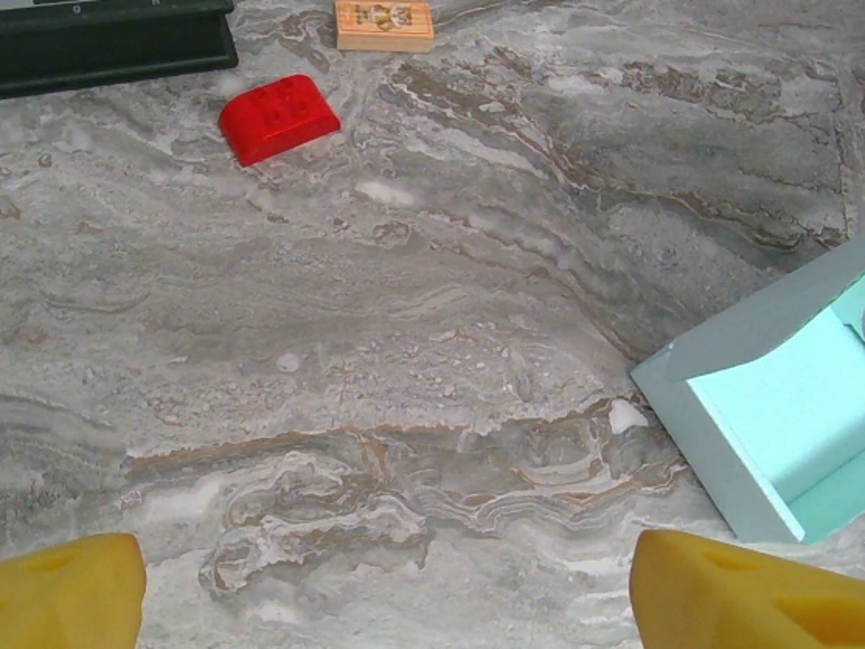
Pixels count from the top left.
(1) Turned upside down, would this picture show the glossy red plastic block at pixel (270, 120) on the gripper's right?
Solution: Yes.
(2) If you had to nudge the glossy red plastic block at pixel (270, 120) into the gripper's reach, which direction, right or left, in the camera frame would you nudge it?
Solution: Right.
